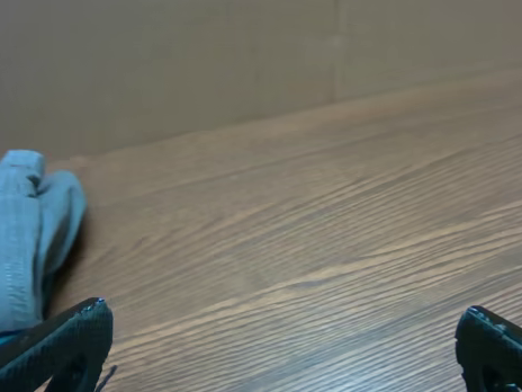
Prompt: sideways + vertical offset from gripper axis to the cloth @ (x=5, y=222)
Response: Go 21.7 centimetres to the left and 7.3 centimetres down.

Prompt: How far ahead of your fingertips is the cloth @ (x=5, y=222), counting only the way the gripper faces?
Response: Close to 16.9 centimetres.

